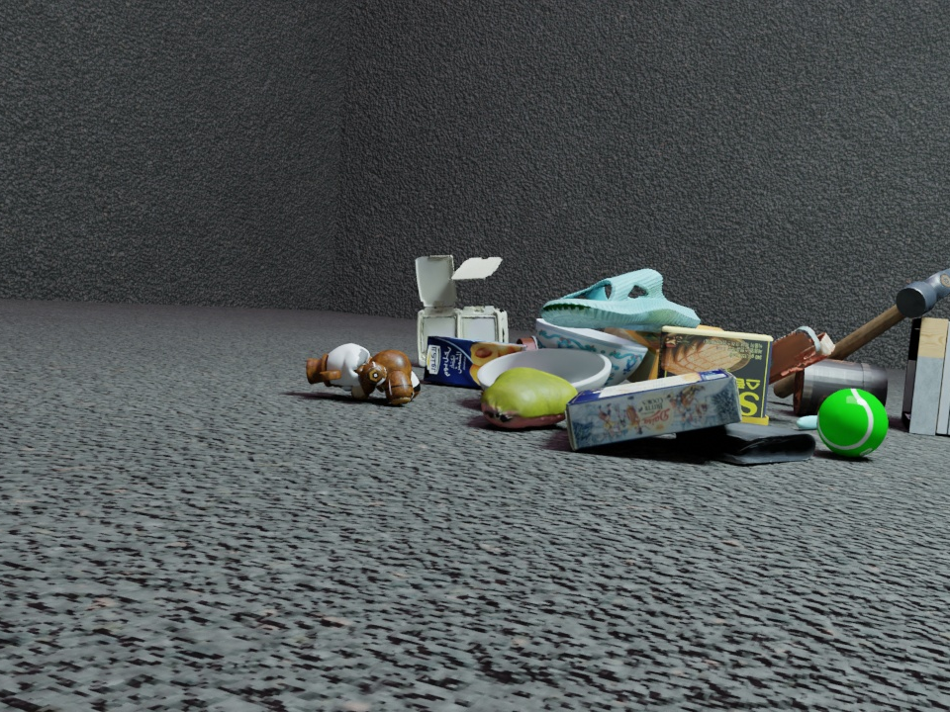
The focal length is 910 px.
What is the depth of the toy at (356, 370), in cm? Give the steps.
Edge pixels: (306, 361), (420, 382)
Real size across the line of sight ≈ 12.4 cm
Size in the image = sqrt((420 - 306)^2 + (382 - 361)^2) = 116 px
Depth = focal length * real size / size in the image = 910 * 12.4 / 116 = 97.3 cm
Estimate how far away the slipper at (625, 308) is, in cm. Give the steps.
Edge pixels: (540, 313), (696, 313)
Real size across the line of sight ≈ 19.0 cm
Size in the image = 696 - 540 = 156 px
Depth = focal length * real size / size in the image = 910 * 19.0 / 156 = 110.8 cm
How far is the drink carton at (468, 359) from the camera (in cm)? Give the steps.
Edge pixels: (428, 339), (525, 349)
Real size across the line of sight ≈ 12.9 cm
Size in the image = sqrt((525 - 428)^2 + (349 - 339)^2) = 98 px
Depth = focal length * real size / size in the image = 910 * 12.9 / 98 = 119.8 cm
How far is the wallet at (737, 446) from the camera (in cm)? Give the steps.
Edge pixels: (679, 443), (816, 443)
Real size across the line of sight ≈ 12.4 cm
Size in the image = 816 - 679 = 137 px
Depth = focal length * real size / size in the image = 910 * 12.4 / 137 = 82.4 cm
